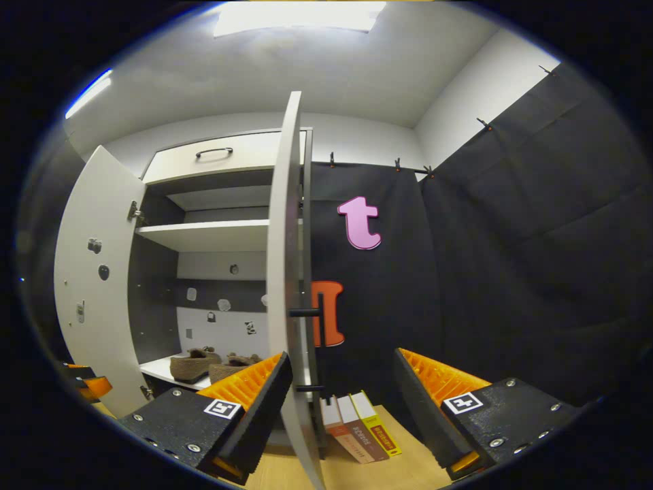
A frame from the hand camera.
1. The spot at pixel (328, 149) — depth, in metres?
Roughly 1.752 m.
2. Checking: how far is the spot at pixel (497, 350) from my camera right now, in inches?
Roughly 20.1 in.
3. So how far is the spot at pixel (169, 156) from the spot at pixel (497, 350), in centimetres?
Roughly 135.0 cm.
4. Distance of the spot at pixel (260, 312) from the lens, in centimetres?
Roughly 69.4 cm.
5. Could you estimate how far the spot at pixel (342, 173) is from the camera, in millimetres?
Roughly 1124 mm.
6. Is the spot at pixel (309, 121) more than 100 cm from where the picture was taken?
Yes.
